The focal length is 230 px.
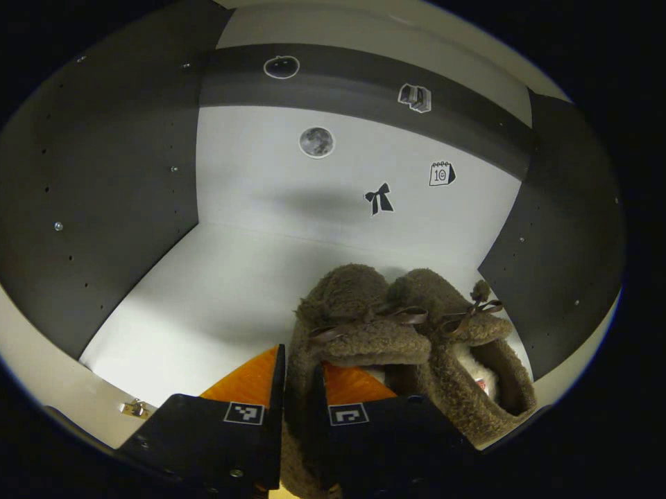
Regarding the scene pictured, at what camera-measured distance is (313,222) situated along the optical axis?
0.999ft

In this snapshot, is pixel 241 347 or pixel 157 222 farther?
pixel 157 222

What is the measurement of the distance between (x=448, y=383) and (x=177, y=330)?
8.16 inches

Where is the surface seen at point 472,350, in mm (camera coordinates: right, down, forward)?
(94, 72, 109)

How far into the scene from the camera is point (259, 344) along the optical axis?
157mm

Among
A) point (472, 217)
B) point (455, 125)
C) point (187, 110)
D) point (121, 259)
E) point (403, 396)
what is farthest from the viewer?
point (472, 217)

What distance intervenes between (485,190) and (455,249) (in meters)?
0.124

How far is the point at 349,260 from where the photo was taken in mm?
306

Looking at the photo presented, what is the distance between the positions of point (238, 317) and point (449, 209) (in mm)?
315

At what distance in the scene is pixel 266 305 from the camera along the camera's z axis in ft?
0.645

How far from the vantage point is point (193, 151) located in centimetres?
22.0

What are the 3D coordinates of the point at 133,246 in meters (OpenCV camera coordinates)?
(-0.192, -0.004, 0.151)

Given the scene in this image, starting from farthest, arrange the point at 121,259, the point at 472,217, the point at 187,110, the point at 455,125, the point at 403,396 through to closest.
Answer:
the point at 472,217 > the point at 455,125 > the point at 187,110 > the point at 121,259 > the point at 403,396

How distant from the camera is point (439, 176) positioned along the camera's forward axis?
0.863 ft

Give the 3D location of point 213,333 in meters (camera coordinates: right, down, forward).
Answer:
(-0.097, 0.080, 0.152)

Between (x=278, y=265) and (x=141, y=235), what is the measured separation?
164 millimetres

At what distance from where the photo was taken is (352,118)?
0.217 m

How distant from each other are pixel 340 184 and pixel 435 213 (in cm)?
14.7

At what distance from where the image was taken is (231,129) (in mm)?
213

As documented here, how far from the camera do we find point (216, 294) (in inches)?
7.52

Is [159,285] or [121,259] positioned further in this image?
[159,285]

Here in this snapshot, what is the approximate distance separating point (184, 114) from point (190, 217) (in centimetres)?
16.6

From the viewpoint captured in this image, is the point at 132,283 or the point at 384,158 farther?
the point at 384,158
